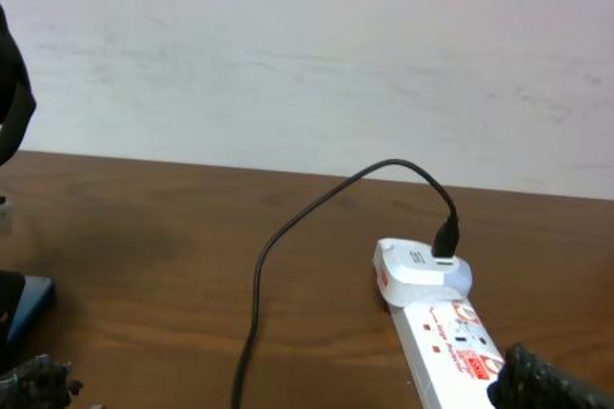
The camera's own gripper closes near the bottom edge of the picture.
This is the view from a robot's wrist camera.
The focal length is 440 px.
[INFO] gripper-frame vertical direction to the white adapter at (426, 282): Down
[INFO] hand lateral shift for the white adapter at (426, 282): Right by 12.1 cm
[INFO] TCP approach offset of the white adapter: 22.7 cm
